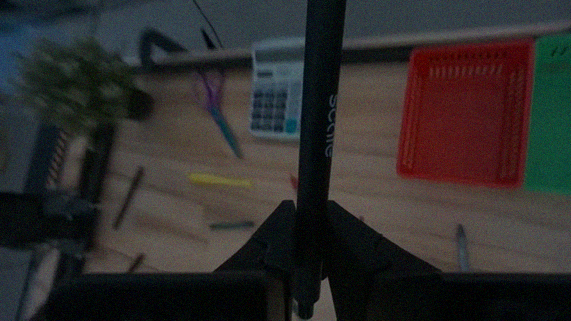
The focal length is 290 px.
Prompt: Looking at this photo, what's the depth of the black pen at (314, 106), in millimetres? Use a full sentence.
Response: The black pen at (314, 106) appears at a camera distance of 79 millimeters.

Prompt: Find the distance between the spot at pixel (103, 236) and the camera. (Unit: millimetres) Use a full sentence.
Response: In camera coordinates, the spot at pixel (103, 236) has a depth of 624 millimeters.

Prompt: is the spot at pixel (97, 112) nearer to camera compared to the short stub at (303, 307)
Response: no

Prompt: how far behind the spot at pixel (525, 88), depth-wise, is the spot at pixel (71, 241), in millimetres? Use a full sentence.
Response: The distance from the camera to the spot at pixel (71, 241) exceeds that to the spot at pixel (525, 88) by 342 millimeters.

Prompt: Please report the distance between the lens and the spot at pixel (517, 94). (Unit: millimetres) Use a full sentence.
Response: In this image, the depth of the spot at pixel (517, 94) is roughly 304 millimeters.

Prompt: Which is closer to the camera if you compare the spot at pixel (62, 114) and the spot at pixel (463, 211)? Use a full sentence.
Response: From the camera's viewpoint, the closer of the spot at pixel (62, 114) and the spot at pixel (463, 211) is the spot at pixel (463, 211).

